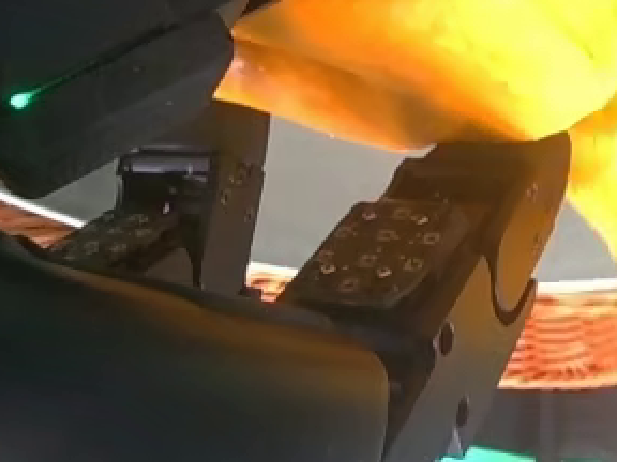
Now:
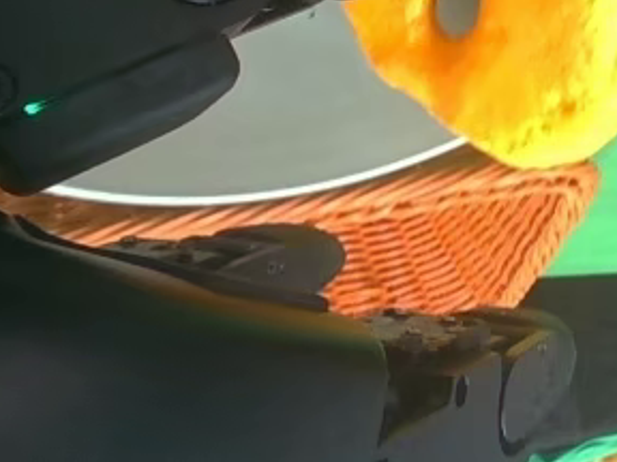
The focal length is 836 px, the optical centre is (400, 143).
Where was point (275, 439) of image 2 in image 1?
on the gripper
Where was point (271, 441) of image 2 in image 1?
on the gripper
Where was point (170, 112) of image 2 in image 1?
on the gripper
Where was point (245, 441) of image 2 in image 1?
on the gripper
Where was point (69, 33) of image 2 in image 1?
on the gripper
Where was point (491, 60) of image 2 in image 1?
out of view
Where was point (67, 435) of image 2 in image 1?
on the gripper
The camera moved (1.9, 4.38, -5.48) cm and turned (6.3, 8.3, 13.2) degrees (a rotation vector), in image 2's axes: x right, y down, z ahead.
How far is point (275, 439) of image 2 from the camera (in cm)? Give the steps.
In image 1: it moves with the camera, so can't triangulate
Estimated depth ~ 6.8 cm
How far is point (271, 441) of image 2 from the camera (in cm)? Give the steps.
In image 1: it moves with the camera, so can't triangulate
Estimated depth ~ 6.8 cm
